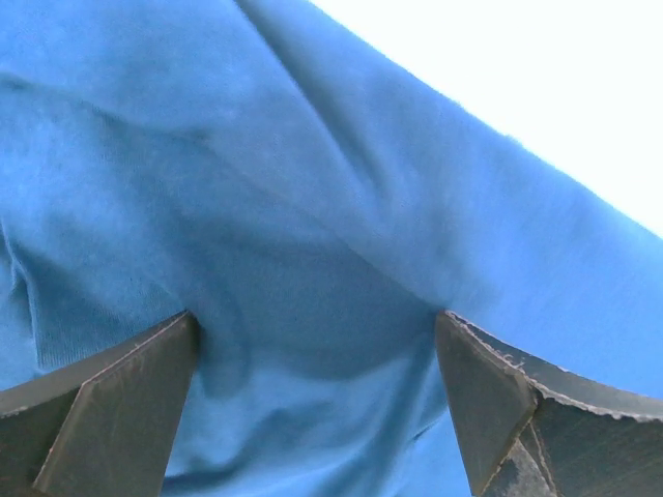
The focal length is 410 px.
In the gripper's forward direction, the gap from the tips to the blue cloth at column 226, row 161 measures 0.9 inches.
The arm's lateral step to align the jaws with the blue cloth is 1.0 inches left.
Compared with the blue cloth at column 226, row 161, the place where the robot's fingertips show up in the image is lower.
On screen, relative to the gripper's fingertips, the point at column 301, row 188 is higher.
